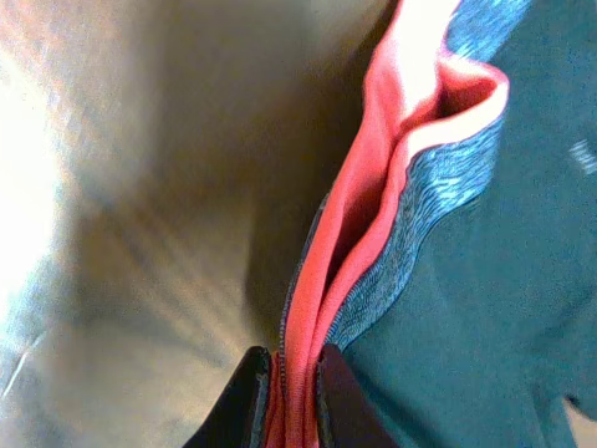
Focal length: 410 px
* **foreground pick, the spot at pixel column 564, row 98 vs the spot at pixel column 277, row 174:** spot at pixel column 277, row 174
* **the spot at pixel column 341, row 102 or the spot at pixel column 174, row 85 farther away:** spot at pixel column 341, row 102
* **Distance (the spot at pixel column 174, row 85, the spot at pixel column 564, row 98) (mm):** 257
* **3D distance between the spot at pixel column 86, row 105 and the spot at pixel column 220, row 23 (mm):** 58
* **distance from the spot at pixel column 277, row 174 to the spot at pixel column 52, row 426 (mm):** 126
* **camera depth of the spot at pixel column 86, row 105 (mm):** 131
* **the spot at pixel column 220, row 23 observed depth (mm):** 150
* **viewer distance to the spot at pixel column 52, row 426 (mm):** 139
